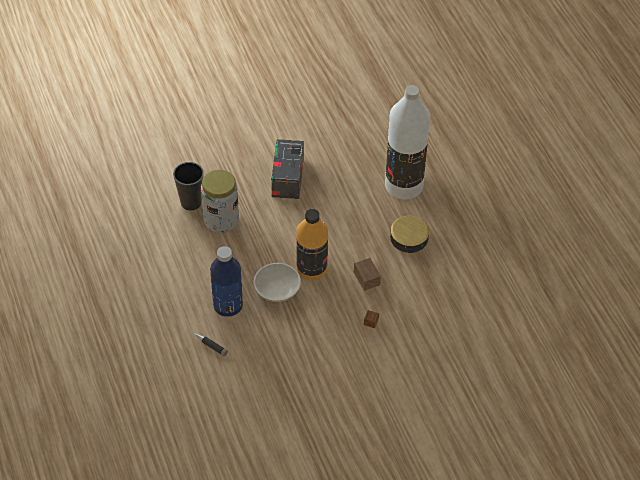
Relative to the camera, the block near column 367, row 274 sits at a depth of 10.2ft.
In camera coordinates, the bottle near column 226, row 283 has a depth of 9.8ft.
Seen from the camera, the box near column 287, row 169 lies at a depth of 10.6ft.
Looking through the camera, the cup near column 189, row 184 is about 10.4ft away.
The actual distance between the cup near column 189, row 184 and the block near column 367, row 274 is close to 1.4ft.
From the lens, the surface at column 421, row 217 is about 10.6ft away.
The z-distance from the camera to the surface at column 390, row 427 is 9.5ft.
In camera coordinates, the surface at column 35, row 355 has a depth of 9.9ft.
